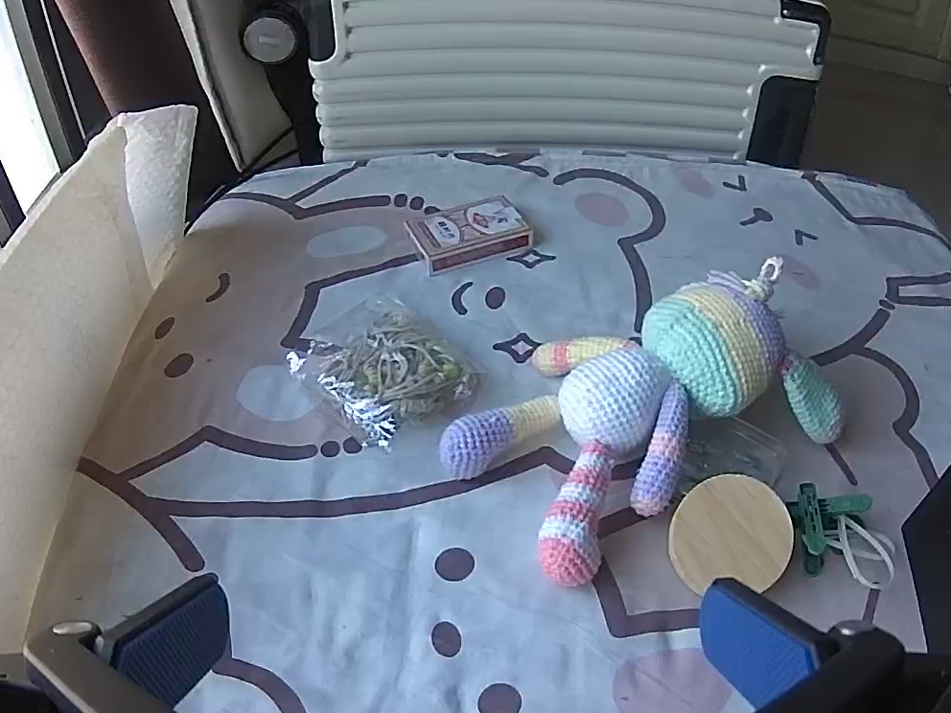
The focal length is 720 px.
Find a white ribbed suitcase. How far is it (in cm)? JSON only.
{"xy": [563, 55], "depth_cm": 56.8}
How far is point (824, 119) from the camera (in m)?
1.09
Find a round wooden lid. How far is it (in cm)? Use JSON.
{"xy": [732, 534], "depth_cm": 35.5}
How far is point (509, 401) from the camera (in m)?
0.45
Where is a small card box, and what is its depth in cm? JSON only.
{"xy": [472, 232], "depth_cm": 54.6}
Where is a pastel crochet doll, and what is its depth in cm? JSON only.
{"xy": [644, 395], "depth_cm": 38.5}
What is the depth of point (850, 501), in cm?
36.5
